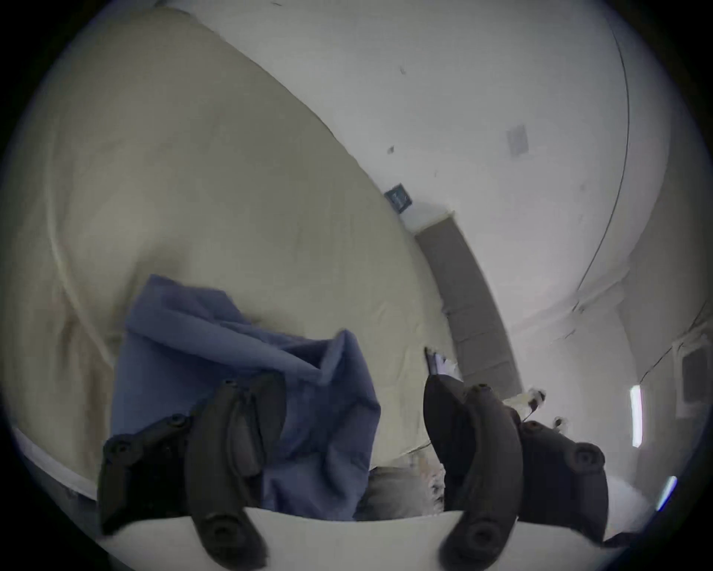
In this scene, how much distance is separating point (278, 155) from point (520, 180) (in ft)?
5.341

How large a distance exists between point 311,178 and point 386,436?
525 mm

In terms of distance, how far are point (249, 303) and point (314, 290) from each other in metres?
0.108

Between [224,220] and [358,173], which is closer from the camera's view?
[224,220]

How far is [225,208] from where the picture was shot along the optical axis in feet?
0.660

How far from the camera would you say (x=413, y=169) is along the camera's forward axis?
3.533ft

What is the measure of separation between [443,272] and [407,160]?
2.195 ft

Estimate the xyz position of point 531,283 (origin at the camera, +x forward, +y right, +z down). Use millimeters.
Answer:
(2298, 2437, -46)

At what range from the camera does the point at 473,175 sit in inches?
43.46

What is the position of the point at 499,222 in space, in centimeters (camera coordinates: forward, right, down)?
(144.1, 118.2, -53.0)

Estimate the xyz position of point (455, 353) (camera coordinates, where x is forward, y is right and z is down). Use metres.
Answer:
(0.881, 0.455, 0.313)

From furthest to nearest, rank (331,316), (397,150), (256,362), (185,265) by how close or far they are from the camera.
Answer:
(397,150) > (331,316) > (185,265) > (256,362)

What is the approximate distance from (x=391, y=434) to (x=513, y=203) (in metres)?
1.766

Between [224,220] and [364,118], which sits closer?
[224,220]

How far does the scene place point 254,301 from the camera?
198 millimetres

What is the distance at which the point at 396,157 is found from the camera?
1013 millimetres

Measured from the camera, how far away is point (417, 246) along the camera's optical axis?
123.6 cm

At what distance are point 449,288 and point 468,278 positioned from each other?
0.120m

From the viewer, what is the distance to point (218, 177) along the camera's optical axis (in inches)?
7.94

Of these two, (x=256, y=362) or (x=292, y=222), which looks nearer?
(x=256, y=362)

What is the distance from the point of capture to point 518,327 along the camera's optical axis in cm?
355.7

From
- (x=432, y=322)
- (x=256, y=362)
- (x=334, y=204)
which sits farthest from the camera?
(x=432, y=322)

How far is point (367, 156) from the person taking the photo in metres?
0.995
